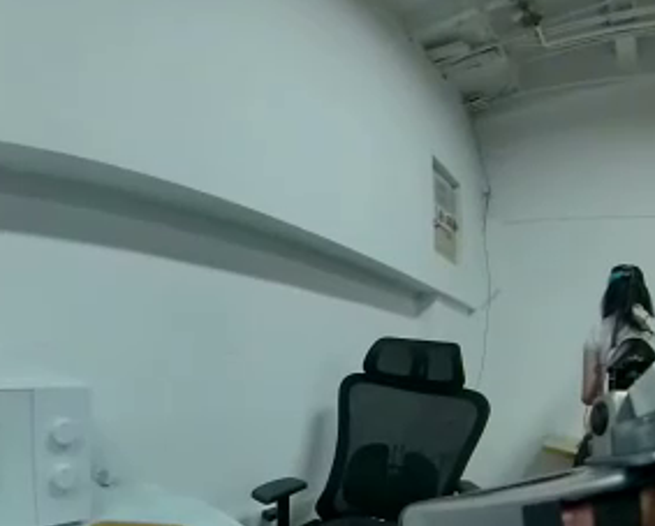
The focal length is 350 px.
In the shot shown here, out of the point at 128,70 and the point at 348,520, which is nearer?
the point at 128,70

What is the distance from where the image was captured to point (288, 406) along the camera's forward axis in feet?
4.18

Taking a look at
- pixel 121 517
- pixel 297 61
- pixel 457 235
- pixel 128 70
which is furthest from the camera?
pixel 457 235

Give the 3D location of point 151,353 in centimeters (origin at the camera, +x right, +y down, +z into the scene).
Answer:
(-47.9, 23.6, 86.4)

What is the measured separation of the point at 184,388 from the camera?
929 millimetres

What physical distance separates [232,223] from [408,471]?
1011 millimetres

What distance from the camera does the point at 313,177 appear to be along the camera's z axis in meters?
1.28

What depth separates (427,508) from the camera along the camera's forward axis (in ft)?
0.49

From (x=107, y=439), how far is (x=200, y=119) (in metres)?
0.93

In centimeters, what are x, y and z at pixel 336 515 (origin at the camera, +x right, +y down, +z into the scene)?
(9.5, 87.6, 107.1)

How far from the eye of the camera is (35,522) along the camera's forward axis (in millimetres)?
295

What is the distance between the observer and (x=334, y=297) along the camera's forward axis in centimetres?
156.1

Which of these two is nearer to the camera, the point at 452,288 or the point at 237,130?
the point at 237,130

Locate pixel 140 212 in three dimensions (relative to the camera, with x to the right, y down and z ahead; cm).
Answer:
(-50.3, -16.9, 90.9)

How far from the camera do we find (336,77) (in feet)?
5.00

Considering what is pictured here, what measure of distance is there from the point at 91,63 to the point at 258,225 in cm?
67.3

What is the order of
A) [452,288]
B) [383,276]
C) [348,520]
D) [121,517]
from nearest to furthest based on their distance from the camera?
[121,517] < [348,520] < [383,276] < [452,288]

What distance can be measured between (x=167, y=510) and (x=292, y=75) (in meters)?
1.41

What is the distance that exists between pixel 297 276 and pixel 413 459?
0.78 metres

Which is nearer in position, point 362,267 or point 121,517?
point 121,517

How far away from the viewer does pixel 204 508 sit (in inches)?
21.34

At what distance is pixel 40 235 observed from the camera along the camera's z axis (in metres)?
0.68

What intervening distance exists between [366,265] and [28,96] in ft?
4.49
